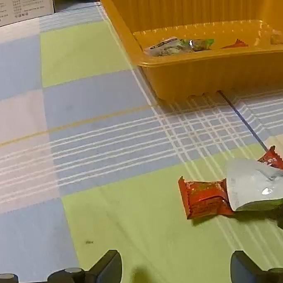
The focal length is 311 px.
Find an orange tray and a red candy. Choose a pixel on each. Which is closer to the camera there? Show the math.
Orange tray: pixel (226, 68), depth ≈ 26.9 cm
Red candy: pixel (206, 197), depth ≈ 21.3 cm
Comparison: 21.3 < 26.9
Answer: red candy
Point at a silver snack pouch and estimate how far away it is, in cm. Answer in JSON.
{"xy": [263, 188], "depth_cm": 21.1}
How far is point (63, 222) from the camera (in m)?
0.21
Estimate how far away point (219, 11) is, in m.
0.40
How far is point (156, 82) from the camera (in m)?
0.27
